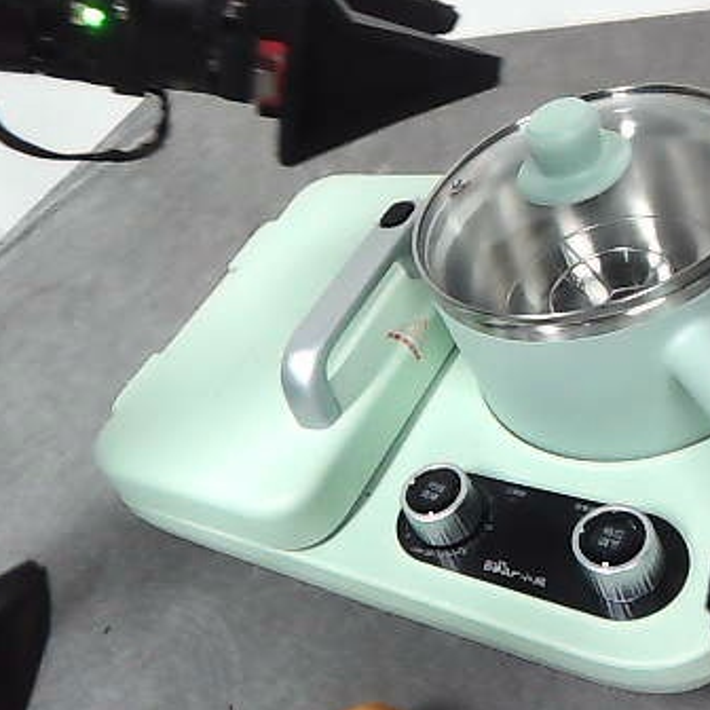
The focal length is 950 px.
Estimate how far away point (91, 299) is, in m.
0.82
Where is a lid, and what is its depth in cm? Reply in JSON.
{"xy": [607, 206], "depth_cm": 41.5}
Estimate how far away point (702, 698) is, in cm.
39.4
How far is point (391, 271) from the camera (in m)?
0.49
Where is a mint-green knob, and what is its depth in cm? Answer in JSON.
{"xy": [575, 161], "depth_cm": 38.3}
